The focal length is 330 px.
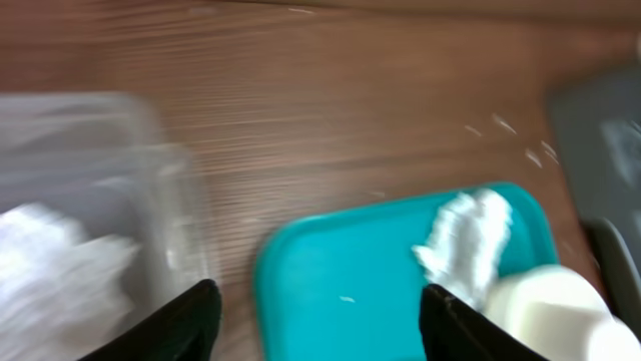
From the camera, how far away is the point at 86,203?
0.774 feet

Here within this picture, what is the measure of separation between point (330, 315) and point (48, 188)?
0.23 meters

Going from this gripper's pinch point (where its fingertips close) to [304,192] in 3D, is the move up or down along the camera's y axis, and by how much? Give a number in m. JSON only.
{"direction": "up", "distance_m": 0.024}

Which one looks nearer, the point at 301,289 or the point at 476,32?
the point at 301,289

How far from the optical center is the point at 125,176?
0.809 ft

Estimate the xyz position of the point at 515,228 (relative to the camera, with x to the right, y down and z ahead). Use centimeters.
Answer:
(20.6, 5.0, 34.3)

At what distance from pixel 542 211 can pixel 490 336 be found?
37.1 cm

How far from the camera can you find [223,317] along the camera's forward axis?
0.25 meters

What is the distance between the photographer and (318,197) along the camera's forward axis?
293 millimetres

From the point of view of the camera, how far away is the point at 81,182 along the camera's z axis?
0.779 ft

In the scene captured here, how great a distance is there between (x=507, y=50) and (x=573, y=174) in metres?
0.17

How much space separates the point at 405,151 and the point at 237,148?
164mm

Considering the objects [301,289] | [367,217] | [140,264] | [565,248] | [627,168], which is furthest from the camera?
[565,248]

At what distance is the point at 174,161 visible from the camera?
25.9 cm

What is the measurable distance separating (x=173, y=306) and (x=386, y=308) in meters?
0.24

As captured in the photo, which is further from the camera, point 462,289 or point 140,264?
point 462,289

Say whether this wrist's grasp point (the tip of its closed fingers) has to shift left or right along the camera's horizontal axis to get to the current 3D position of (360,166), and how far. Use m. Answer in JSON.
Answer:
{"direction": "right", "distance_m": 0.038}

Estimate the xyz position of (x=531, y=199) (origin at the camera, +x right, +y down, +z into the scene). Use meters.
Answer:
(0.221, 0.018, 0.339)

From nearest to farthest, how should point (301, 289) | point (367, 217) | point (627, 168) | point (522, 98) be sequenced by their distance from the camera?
point (301, 289), point (367, 217), point (627, 168), point (522, 98)

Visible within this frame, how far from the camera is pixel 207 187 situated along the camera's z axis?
267mm

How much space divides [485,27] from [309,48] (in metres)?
0.23

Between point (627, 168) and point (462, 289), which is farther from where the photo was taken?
point (627, 168)

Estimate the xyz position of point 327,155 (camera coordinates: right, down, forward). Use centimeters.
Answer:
(0.6, -2.4, 30.3)

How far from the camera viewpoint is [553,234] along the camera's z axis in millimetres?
362

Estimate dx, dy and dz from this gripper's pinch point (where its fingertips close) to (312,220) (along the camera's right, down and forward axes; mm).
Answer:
(-6, -2, 176)

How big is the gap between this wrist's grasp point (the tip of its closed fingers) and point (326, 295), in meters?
0.19

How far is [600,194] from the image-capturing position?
1.157 feet
